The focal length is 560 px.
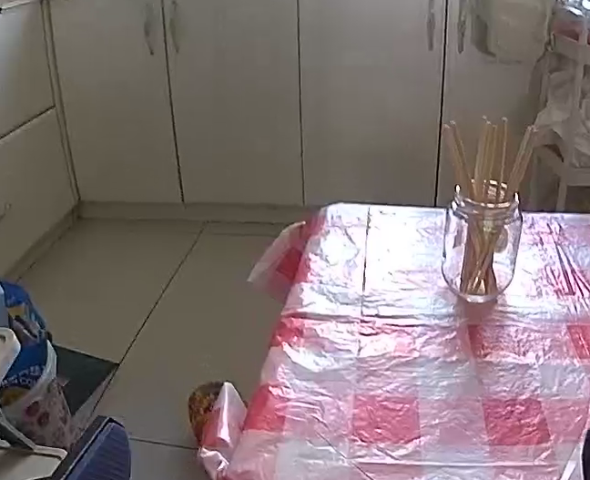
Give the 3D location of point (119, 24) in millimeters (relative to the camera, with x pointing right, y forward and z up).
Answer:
(-495, 1425, 596)

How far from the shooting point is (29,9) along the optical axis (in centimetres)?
135.8

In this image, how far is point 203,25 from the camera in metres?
1.398

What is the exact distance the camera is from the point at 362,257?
2.227ft

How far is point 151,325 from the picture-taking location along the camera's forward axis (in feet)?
4.220

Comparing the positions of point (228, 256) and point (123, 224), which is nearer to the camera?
point (228, 256)

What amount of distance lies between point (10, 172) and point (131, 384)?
69.9cm

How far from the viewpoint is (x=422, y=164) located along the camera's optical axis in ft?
4.868

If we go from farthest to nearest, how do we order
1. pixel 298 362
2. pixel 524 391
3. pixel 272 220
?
pixel 272 220
pixel 298 362
pixel 524 391

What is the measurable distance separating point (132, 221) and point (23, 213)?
37.9 centimetres

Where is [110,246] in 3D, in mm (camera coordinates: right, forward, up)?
(-553, 1617, -15)

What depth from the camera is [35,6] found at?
1377 mm

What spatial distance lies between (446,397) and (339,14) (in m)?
1.117

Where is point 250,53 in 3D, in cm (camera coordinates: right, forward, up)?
(-12.2, 141.6, 48.9)

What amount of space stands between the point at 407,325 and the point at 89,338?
0.928 m

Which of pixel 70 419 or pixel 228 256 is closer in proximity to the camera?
pixel 70 419

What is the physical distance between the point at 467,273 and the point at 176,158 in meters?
1.187

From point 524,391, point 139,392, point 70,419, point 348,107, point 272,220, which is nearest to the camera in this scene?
point 524,391

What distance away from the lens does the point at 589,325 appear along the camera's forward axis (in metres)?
0.534

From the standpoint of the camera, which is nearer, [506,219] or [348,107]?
[506,219]

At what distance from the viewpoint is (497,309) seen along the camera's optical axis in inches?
22.52

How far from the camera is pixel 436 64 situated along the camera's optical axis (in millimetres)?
1341

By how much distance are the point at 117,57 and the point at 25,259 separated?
24.33 inches
